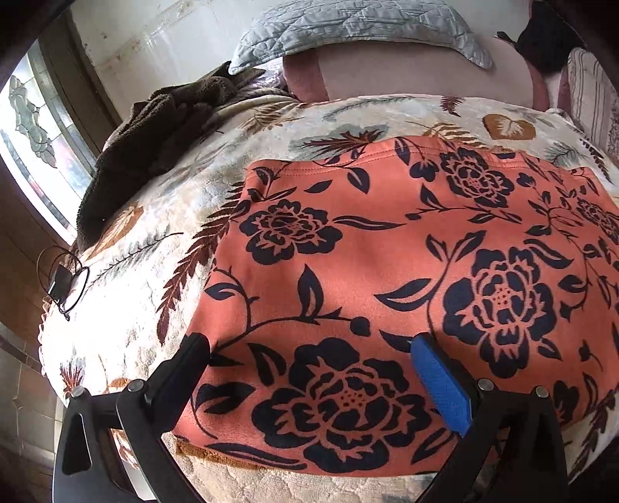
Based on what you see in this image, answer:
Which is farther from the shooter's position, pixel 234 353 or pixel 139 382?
pixel 234 353

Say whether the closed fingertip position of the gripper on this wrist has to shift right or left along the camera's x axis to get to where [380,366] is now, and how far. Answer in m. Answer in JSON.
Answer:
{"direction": "right", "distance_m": 0.035}

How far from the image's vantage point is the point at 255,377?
10.5 cm

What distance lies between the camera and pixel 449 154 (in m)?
0.17

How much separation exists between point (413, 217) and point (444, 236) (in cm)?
3.2

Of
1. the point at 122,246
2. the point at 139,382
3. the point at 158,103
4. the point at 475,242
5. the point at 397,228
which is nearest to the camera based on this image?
the point at 139,382

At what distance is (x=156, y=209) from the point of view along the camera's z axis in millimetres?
306

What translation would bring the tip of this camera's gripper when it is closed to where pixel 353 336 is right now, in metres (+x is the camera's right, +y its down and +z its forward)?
(0.023, 0.001, -0.017)

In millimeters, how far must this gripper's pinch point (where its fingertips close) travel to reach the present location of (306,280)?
27

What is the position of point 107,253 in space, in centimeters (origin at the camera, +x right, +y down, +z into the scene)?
(-32.9, -2.1, 28.5)

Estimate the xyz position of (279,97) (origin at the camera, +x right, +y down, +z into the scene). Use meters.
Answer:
(-0.072, -0.423, 0.483)

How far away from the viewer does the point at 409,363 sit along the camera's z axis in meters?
0.10

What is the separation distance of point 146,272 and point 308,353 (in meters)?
0.21

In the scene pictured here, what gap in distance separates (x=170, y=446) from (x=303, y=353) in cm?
13.0

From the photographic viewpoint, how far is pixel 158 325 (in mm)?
172

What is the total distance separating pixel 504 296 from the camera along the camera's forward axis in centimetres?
9.5

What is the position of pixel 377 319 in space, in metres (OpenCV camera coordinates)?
(0.035, 0.027, 0.116)

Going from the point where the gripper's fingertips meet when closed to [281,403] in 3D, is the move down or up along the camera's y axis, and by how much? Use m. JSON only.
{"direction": "down", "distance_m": 0.028}

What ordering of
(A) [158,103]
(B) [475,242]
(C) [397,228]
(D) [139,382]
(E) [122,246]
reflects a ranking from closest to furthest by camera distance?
1. (D) [139,382]
2. (B) [475,242]
3. (C) [397,228]
4. (E) [122,246]
5. (A) [158,103]

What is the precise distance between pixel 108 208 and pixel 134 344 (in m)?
0.38

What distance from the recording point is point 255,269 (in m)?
0.14

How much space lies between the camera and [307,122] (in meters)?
0.37

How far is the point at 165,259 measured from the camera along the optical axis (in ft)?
0.72

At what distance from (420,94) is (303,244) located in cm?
52.0

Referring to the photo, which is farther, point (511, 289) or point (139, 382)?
point (511, 289)

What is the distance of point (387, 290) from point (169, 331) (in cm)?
16.7
